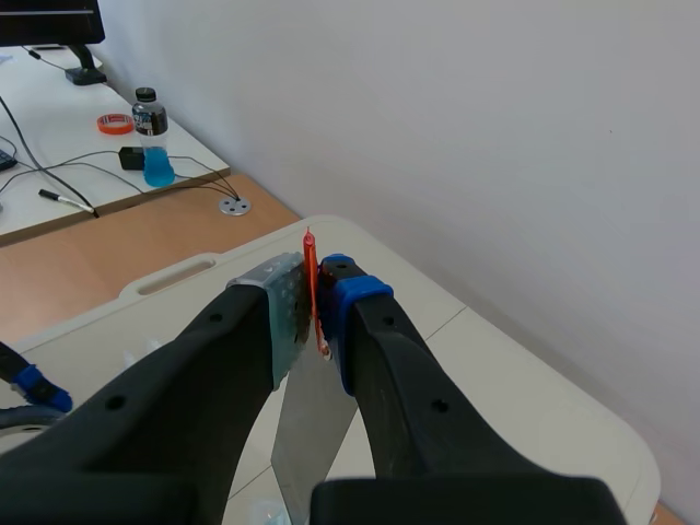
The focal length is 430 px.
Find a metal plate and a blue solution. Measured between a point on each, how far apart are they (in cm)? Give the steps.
Metal plate: pixel (230, 207), depth: about 100.8 cm
Blue solution: pixel (159, 174), depth: about 101.0 cm
Offset in the image plane: about 18.8 cm
Depth offset = 101.0 - 100.8 = 0.2 cm
Distance = sqrt(offset in the image plane^2 + depth offset^2) = sqrt(18.8^2 + 0.2^2) = 18.8 cm
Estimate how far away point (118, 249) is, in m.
0.86
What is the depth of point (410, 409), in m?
0.07
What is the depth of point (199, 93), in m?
1.12
